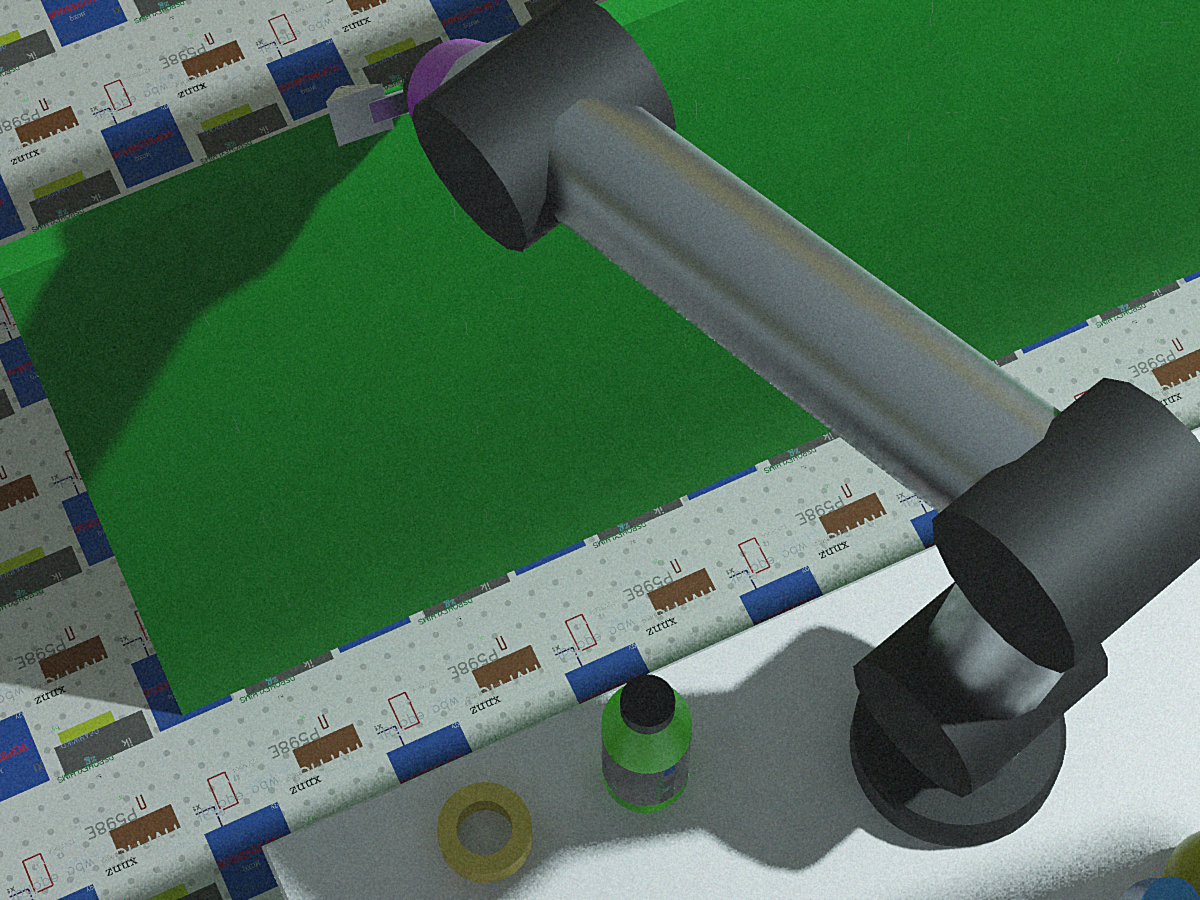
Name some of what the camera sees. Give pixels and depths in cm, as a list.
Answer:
- bottle (646,744): 161.6 cm

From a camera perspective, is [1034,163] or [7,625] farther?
[7,625]

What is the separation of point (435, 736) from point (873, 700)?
0.883 metres

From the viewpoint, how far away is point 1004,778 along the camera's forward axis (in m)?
1.681

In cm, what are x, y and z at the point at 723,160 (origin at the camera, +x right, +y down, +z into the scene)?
(8.3, -19.5, 199.8)

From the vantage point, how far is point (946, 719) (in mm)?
1545

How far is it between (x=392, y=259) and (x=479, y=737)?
64.3cm

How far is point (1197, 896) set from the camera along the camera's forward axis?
156.8cm

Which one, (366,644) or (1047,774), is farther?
(366,644)

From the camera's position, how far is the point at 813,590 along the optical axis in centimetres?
249.1

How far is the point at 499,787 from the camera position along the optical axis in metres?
1.696

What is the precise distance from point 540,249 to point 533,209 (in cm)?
49.5

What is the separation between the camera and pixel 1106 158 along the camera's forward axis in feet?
7.519

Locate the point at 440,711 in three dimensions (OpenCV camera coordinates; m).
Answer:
(-0.132, 0.216, 2.450)

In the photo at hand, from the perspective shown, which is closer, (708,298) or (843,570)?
(708,298)

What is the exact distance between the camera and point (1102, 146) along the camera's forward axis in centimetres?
226.7

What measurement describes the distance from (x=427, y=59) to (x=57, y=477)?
1.001 m

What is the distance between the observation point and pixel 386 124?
66.34 inches
